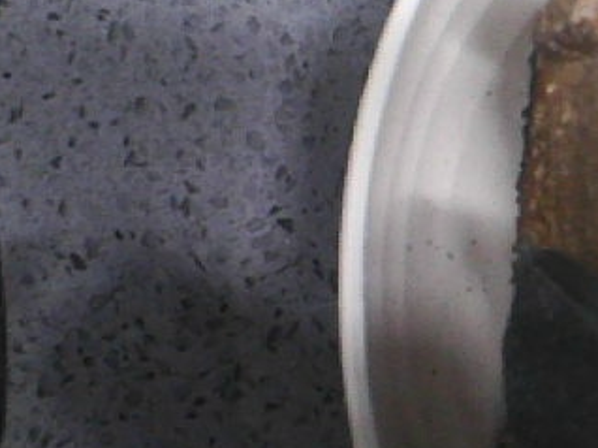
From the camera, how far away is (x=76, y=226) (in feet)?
0.45

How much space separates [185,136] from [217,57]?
0.01 metres

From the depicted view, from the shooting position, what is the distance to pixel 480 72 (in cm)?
15.6

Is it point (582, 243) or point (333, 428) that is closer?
point (582, 243)

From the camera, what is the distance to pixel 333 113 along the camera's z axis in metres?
0.15

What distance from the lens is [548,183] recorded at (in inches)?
5.70

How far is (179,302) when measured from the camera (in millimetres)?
143

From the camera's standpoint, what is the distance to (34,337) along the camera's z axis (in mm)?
136

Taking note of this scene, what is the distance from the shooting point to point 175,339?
14.2 cm

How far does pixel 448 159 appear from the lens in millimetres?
154

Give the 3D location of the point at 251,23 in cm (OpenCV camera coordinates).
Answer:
(-0.8, -3.3, 14.9)

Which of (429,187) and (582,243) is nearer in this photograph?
(582,243)

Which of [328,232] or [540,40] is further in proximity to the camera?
[328,232]

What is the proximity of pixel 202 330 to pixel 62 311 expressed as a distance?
0.069ft

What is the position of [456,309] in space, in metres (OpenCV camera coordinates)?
(0.025, 0.013, 0.154)

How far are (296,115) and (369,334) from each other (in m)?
0.04

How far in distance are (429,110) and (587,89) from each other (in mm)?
32

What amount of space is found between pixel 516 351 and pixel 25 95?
78 mm

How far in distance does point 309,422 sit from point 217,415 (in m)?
0.01

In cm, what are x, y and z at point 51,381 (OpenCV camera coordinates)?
(-3.6, 2.2, 13.6)

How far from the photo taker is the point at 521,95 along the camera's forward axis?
16.1cm
